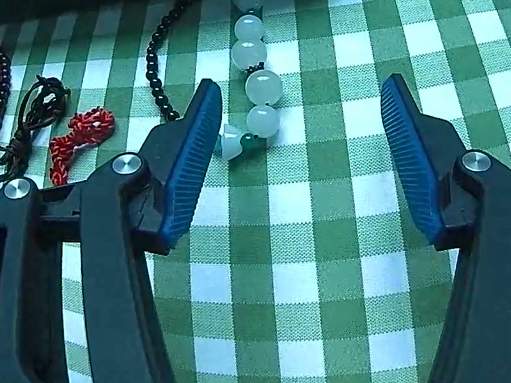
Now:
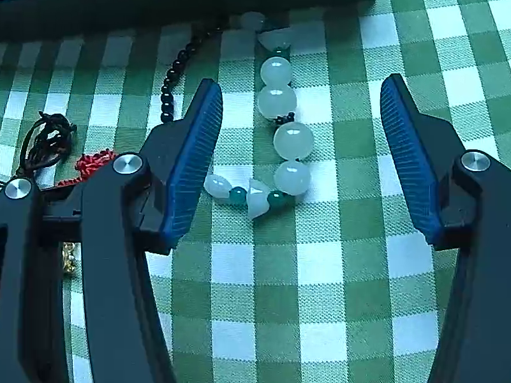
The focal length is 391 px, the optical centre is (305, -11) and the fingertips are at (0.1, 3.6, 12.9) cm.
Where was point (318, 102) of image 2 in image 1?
[287, 55]
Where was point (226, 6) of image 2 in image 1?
out of view
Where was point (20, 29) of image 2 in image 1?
[19, 10]
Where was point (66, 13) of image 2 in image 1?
out of view
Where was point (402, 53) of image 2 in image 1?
[364, 10]
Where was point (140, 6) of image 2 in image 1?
out of view
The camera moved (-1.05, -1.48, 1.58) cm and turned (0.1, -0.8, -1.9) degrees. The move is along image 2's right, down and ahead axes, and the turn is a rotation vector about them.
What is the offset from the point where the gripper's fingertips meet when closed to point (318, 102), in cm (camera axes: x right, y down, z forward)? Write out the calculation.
In image 1: (287, 55)
Lens distortion: small
Without the rotation = (287, 55) rotated by (-0.1, 0.8, 1.9) degrees = (290, 55)
Parallax in y = 55 − 102 = -47 px
Pixels from centre = 55 − (-11) = 66 px
Depth = (focal length × move down − pixels from centre × move ahead) ÷ parallax = (391 × (-1.48) − 66 × 1.58) ÷ (-47) = (-578.68 − 104.28) ÷ (-47) = -682.96 ÷ (-47) = 14.5 cm
Right of the camera = (x − centre x) × depth ÷ focal length = (318 − 305) × 14.5 ÷ 391 = 0.5 cm
Down from the camera = (y − centre y) × depth ÷ focal length = (102 − (-11)) × 14.5 ÷ 391 = 4.2 cm
From the fingertips = (right, down, depth) − fingertips = (0.5, 4.2, 14.5) − (0.1, 3.6, 12.9) = (0.4, 0.6, 1.6) cm
Between the fingers? maybe
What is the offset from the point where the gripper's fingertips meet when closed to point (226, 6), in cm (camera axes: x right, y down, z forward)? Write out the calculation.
In image 1: out of view, so can't triangulate
Depth by eye ≈ 15.6 cm
Right of the camera = (x − centre x) × depth ÷ focal length = (226 − 305) × 15.6 ÷ 391 = -3.2 cm
Down from the camera = (y − centre y) × depth ÷ focal length = (6 − (-11)) × 15.6 ÷ 391 = 0.7 cm
From the fingertips = (right, down, depth) − fingertips = (-3.2, 0.7, 15.6) − (0.1, 3.6, 12.9) = (-3.3, -2.9, 2.7) cm
Between the fingers? no
